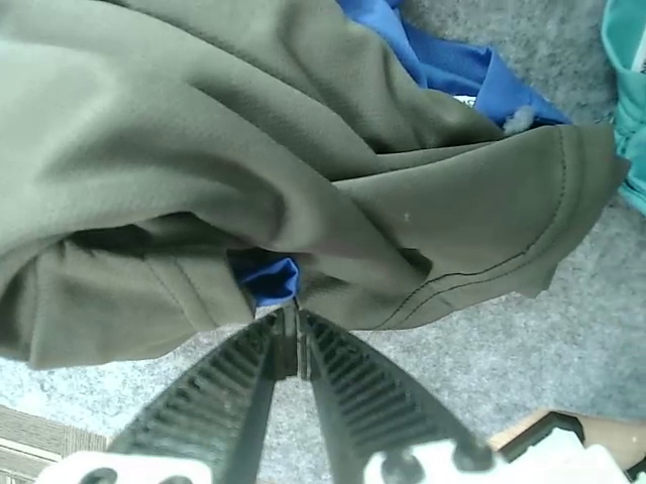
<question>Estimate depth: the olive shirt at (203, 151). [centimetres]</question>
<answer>Close to 10.9 centimetres.</answer>
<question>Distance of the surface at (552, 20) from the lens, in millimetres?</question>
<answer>Looks like 179 millimetres.</answer>
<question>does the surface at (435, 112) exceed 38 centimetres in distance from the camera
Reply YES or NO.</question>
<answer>NO.</answer>
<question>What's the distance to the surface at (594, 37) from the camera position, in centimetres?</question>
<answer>I'd say 17.9 centimetres.</answer>
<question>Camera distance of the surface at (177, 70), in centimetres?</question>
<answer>Maybe 11.5 centimetres.</answer>
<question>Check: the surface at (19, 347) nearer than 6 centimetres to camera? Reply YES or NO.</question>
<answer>NO.</answer>
